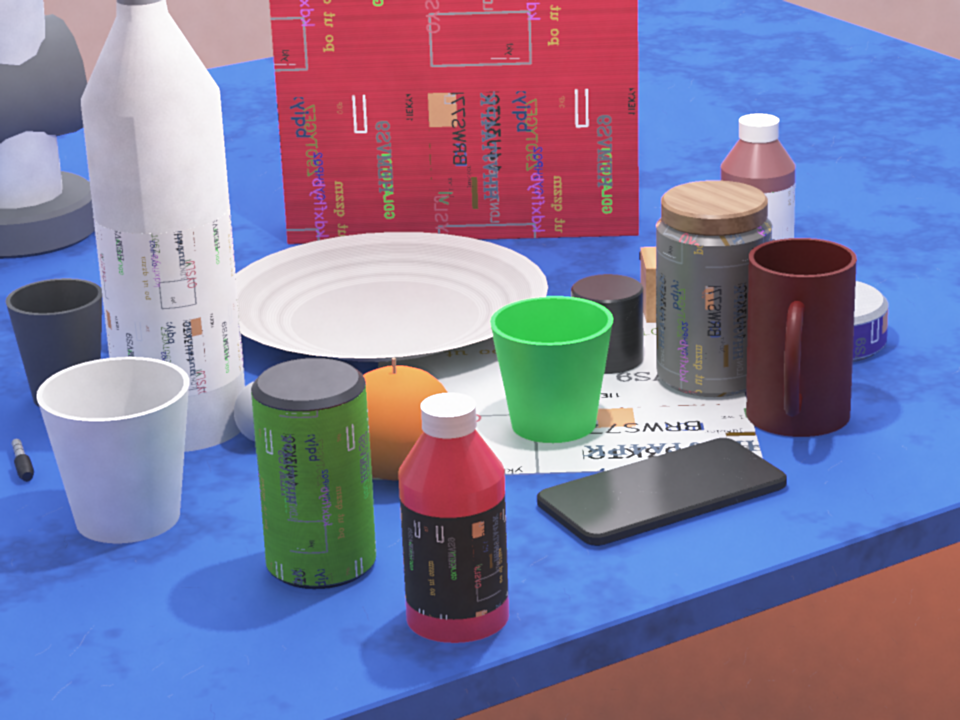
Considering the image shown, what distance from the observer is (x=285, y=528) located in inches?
49.28

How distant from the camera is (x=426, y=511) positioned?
3.866 feet

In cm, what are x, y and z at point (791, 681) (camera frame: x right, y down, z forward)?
(35.1, 36.2, 244.2)

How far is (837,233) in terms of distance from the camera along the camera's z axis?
1764 millimetres

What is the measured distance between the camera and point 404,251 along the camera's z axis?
1711mm

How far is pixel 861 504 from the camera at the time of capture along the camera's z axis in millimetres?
1340

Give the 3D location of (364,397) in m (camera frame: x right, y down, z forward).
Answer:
(-0.066, 0.021, 1.241)

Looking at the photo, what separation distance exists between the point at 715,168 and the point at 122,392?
0.73 meters

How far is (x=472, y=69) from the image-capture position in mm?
1719

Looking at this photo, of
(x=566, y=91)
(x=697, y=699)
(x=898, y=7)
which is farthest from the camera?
(x=898, y=7)

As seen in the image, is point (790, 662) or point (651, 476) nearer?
point (651, 476)

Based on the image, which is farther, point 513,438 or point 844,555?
point 513,438

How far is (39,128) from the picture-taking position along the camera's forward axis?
1767 mm

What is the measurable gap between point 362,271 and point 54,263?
0.26 m

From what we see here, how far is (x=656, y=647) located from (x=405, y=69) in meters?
0.64

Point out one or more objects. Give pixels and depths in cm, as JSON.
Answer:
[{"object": "plug", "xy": [22, 462], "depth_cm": 140.9}]

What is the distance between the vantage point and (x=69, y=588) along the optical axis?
4.195 ft

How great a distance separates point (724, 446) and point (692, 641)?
45.82 inches
